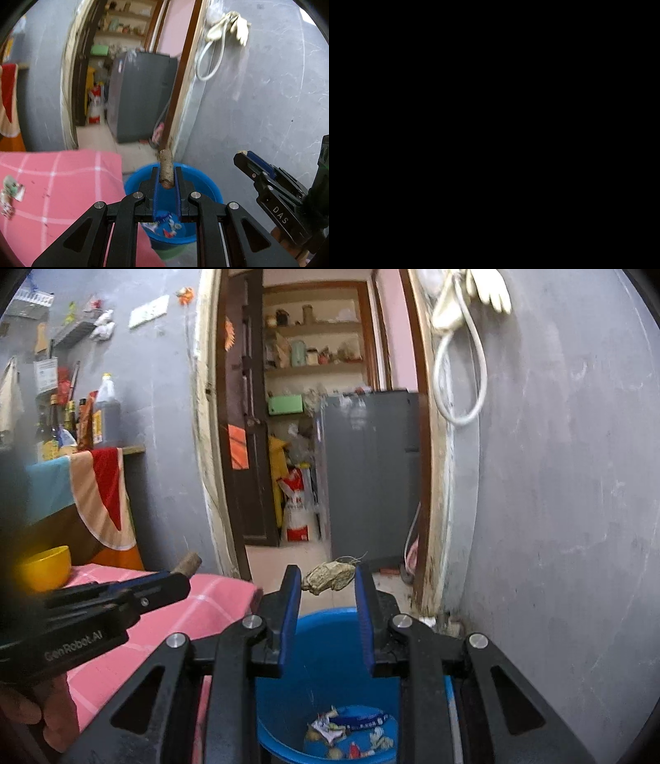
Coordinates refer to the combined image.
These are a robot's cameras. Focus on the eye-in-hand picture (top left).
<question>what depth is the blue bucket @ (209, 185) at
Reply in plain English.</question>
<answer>Its depth is about 34.9 centimetres.</answer>
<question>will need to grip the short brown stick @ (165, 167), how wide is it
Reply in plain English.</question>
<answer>roughly 1.2 centimetres</answer>
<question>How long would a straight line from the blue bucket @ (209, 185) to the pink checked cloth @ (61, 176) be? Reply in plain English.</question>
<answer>Best guess: 38.4 centimetres.</answer>
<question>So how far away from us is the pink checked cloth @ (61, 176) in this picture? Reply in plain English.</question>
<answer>The depth is 17.2 centimetres.</answer>
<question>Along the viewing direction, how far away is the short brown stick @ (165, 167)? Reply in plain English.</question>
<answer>Looks like 11.2 centimetres.</answer>
